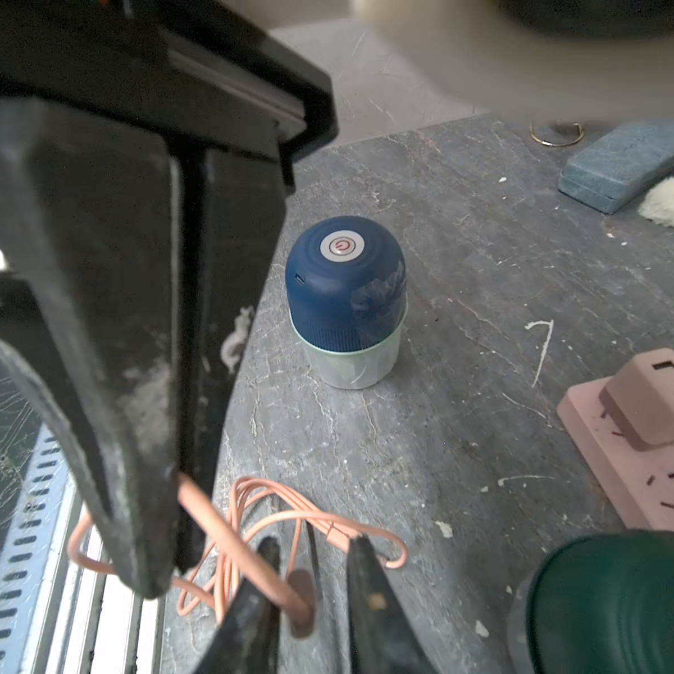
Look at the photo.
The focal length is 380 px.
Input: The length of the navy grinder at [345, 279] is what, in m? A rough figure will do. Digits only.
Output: 0.12
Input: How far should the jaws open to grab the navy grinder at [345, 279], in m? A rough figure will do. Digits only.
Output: 0.08
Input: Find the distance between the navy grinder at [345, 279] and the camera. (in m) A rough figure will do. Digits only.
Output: 0.24
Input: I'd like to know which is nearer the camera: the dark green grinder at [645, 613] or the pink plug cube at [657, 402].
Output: dark green grinder
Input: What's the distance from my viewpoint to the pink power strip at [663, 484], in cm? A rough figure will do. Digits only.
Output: 22
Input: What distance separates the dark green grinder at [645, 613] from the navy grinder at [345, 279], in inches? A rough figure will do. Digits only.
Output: 7
